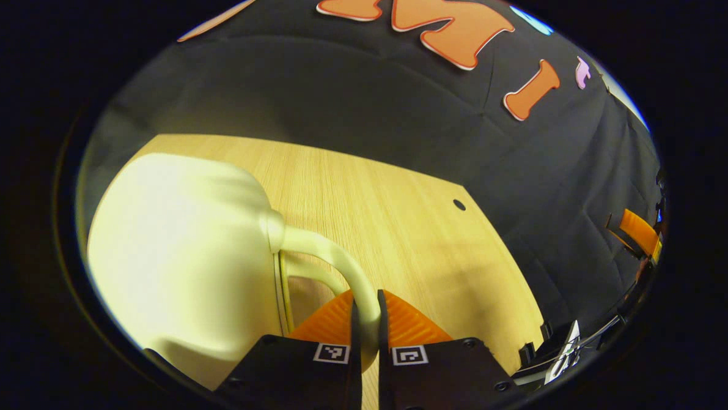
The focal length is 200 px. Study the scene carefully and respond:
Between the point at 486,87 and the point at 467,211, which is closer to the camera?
the point at 486,87

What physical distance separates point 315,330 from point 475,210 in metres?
0.75

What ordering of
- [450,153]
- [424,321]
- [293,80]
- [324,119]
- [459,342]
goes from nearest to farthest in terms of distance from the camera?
1. [459,342]
2. [424,321]
3. [293,80]
4. [324,119]
5. [450,153]

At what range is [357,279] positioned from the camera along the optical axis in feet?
0.36

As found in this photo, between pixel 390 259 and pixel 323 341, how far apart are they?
0.30 m

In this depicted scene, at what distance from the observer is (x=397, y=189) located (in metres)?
0.55

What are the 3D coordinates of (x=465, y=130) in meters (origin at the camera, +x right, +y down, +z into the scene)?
(0.276, -0.239, 0.451)

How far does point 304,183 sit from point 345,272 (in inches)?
14.07

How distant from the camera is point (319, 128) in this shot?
1.318 ft

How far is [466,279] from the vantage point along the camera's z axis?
38.2 cm

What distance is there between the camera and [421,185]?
0.63 meters

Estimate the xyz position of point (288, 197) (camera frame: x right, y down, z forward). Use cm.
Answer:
(-15.6, -1.9, 38.0)

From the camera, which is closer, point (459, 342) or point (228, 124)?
point (459, 342)

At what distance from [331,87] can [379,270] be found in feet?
1.33

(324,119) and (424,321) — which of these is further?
(324,119)

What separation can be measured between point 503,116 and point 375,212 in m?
0.50

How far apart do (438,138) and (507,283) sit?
0.53 meters

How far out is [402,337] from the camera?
72 mm

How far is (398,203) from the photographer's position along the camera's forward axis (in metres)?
0.51

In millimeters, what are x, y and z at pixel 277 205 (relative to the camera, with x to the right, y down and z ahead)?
(-167, 1, 353)

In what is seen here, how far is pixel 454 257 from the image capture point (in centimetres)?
42.6

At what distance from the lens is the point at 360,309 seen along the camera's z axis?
0.326ft

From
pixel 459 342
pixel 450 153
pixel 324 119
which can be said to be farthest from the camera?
pixel 450 153
